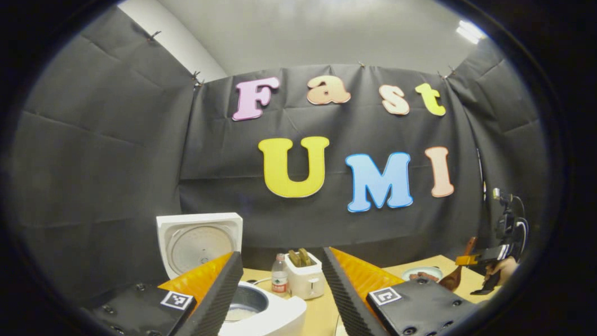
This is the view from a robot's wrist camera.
Q1. Which object has the greater depth, point column 355, row 278 or point column 335, row 83?
A1. point column 335, row 83

Q2. Farther one, point column 267, row 123 or point column 253, row 231?
A2. point column 267, row 123

Q3. Please tell me the depth of point column 272, row 62 as seen from the camera.
A3. about 233.1 cm

Q4. From the camera, how far is point column 180, row 146?
A4. about 98.1 cm

